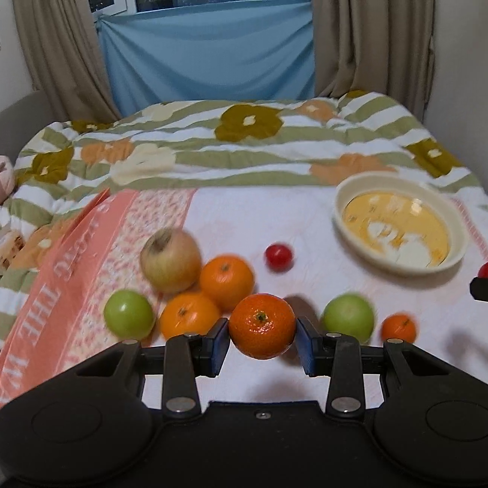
Depth check: which is nearer the camera, the red tomato near (279,255) or the small orange near (263,321)? the small orange
I need the width of the red tomato near (279,255). Give it in m. Approximately 0.032 m.
Determine the physical width of the small orange near (263,321). Give it in m. Roughly 0.035 m.
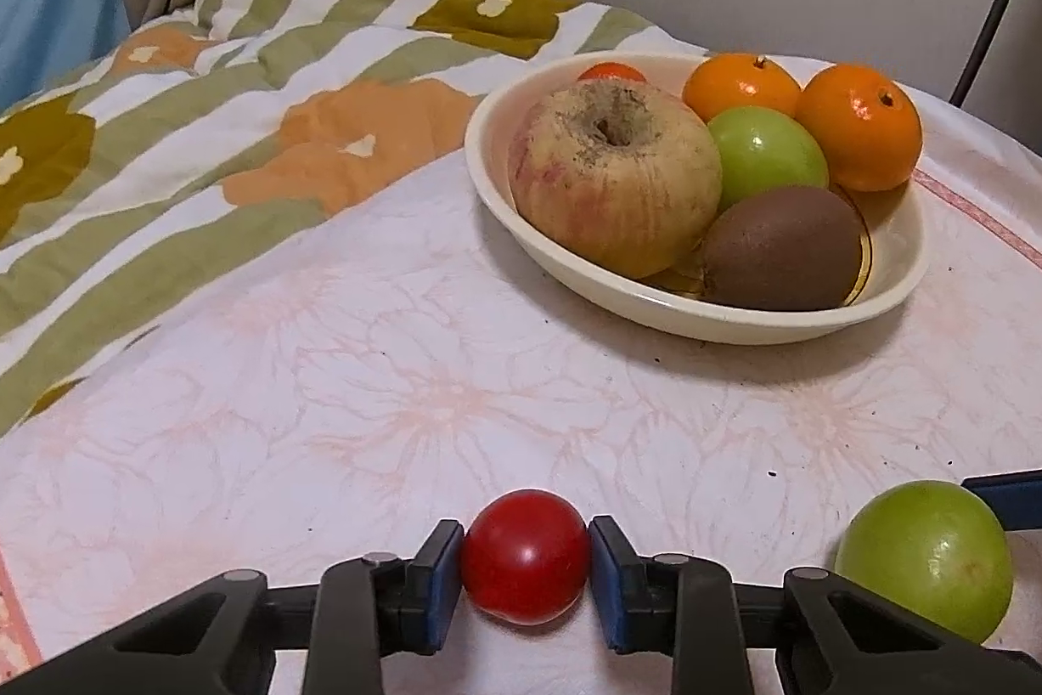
Depth check: which is nearer the camera, the large pale apple near (616,171) or the small red fruit near (527,550)? the small red fruit
I need the width of the small red fruit near (527,550). Give it in m. Approximately 0.030 m.
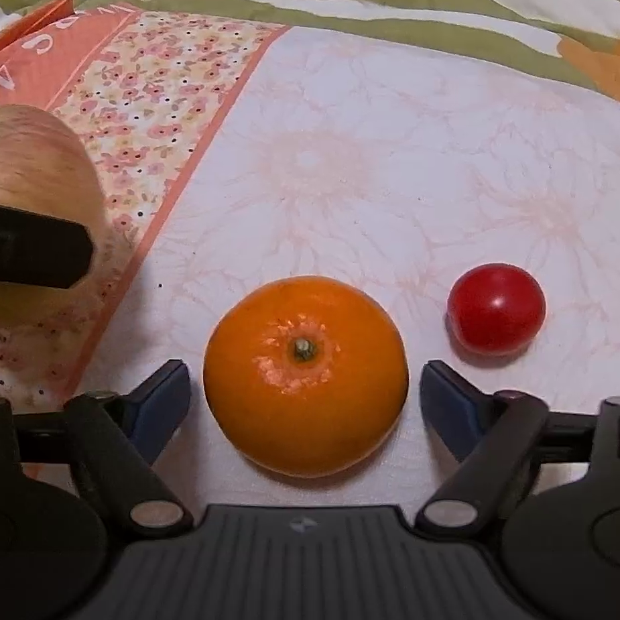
Depth check: which is nearer the camera, the orange near (307,378) or the tomato near (497,308)? the orange
I need the width of the orange near (307,378). Give it in m. Approximately 0.053 m.
